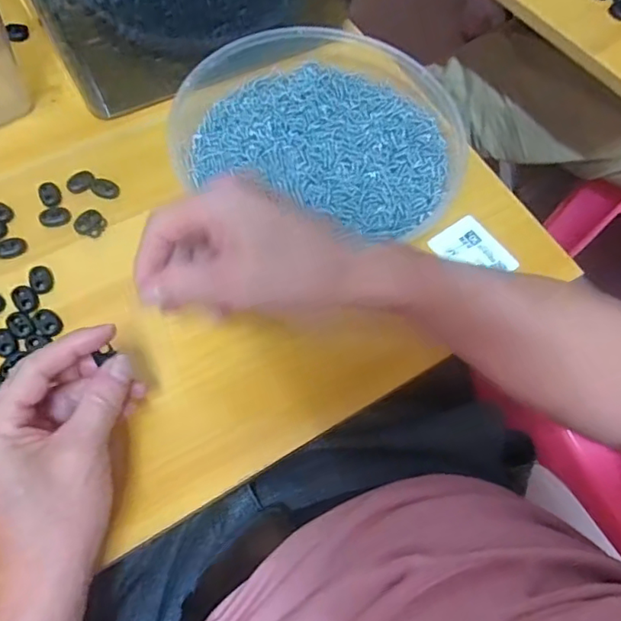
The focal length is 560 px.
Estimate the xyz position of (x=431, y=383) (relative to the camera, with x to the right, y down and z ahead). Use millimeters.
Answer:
(89, 53, 408)

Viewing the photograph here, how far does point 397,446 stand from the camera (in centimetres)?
40.6

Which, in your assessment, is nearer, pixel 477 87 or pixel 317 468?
pixel 317 468

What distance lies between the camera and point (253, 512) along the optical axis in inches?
14.48

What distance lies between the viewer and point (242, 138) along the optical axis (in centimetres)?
43.7

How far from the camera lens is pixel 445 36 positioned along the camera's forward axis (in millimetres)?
1370

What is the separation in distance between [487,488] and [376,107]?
321 millimetres

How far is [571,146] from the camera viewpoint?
0.707 m

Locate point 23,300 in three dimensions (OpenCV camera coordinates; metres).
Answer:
(-0.202, -0.007, 0.392)

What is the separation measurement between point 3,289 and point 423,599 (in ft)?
1.107

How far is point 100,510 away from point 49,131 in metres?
0.325

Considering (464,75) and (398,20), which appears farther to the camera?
(398,20)

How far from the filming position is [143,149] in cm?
45.5

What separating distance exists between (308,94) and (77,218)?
0.217 meters

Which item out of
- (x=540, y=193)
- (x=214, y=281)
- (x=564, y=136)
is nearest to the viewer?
(x=214, y=281)

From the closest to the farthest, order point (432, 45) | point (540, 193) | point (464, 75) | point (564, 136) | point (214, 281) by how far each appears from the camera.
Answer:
point (214, 281), point (564, 136), point (464, 75), point (540, 193), point (432, 45)

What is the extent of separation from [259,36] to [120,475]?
14.27 inches

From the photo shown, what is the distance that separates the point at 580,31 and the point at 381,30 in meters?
0.950

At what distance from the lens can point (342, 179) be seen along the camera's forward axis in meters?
0.430

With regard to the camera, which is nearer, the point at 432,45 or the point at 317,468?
the point at 317,468

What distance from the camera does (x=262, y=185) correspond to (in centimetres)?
42.5

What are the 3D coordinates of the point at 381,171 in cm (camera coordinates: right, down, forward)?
(5.6, -10.9, 43.8)

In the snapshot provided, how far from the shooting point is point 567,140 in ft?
2.330
